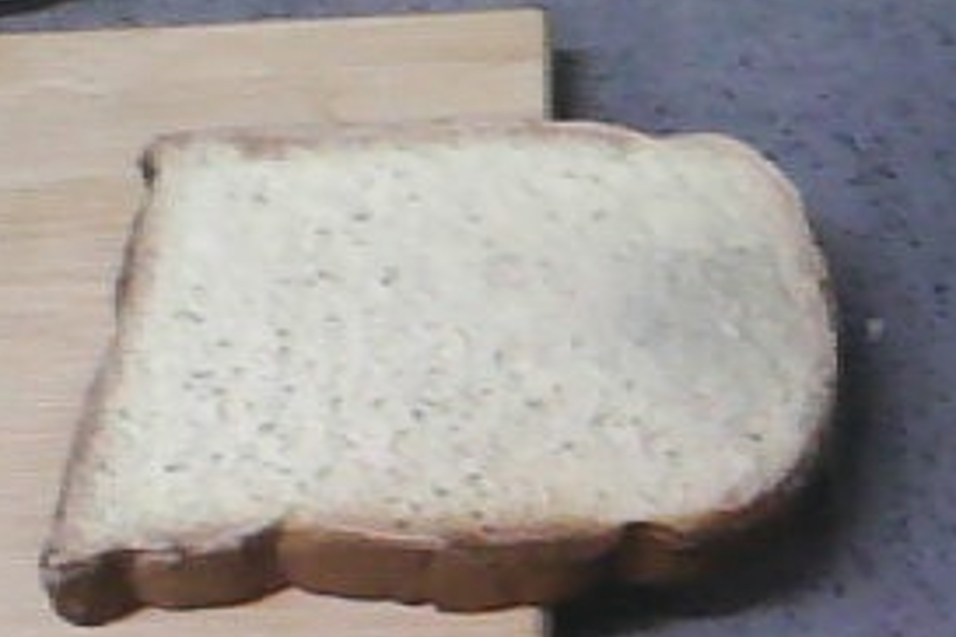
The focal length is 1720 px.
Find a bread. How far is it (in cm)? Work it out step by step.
Location: (481, 362)
Endpoints: (96, 378), (834, 352)
Apparent span = √((834 − 96)² + (378 − 352)²) = 738 px
Real span ≈ 13.5 cm
Depth = focal length × real span / apparent span = 1720 × 13.5 / 738 = 31.5 cm
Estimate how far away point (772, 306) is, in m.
0.316
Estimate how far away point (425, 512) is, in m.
0.292
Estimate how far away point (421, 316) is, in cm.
32.1
